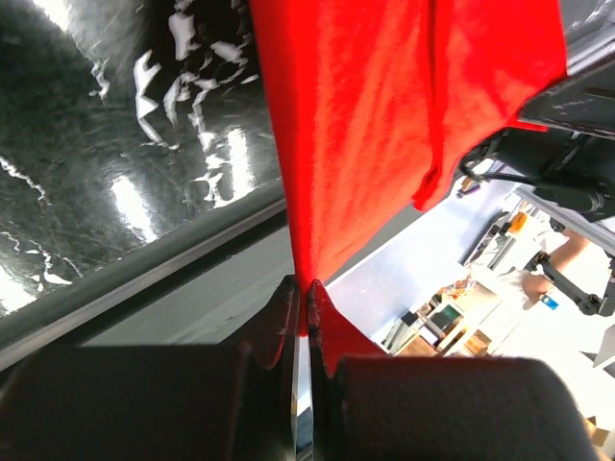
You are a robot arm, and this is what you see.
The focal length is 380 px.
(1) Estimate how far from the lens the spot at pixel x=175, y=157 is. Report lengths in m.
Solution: The spot at pixel x=175, y=157 sits about 0.158 m away.
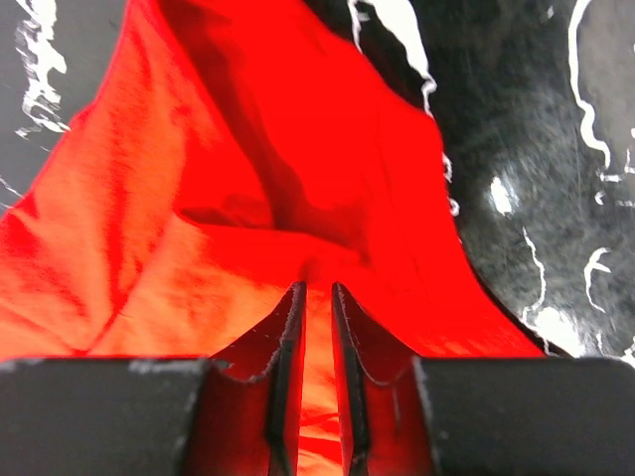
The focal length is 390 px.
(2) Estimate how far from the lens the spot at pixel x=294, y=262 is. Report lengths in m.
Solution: The spot at pixel x=294, y=262 sits about 0.152 m away.
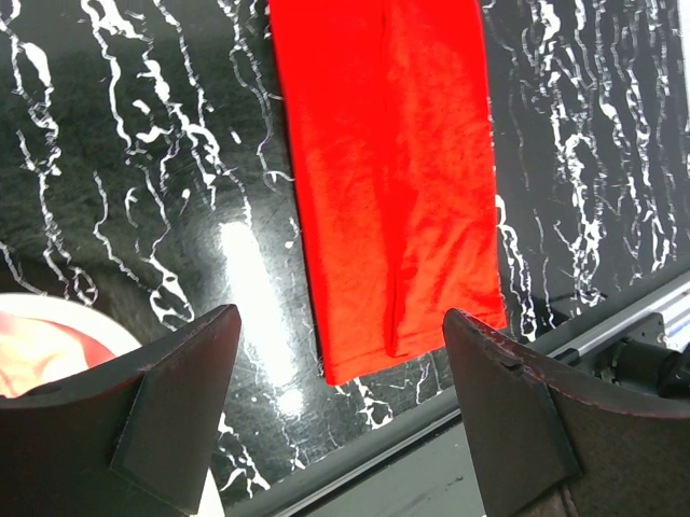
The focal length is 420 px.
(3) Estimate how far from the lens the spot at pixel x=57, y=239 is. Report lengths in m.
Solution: The spot at pixel x=57, y=239 sits about 0.285 m away.
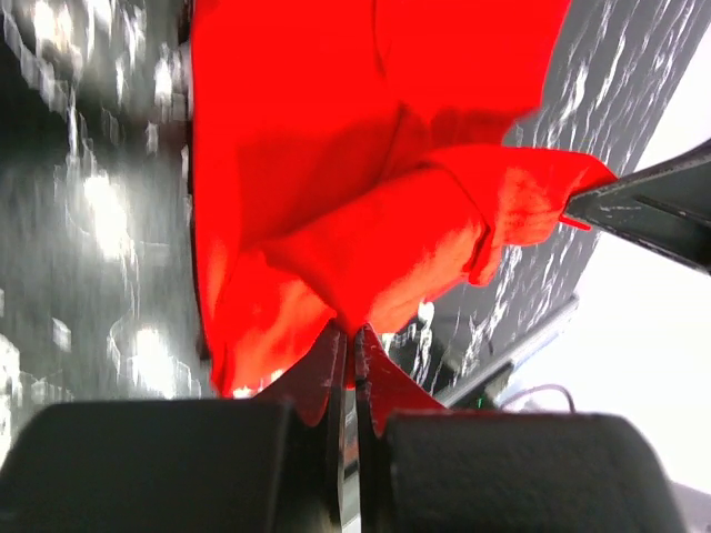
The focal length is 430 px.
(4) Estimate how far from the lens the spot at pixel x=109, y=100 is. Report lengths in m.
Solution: The spot at pixel x=109, y=100 sits about 0.140 m away.
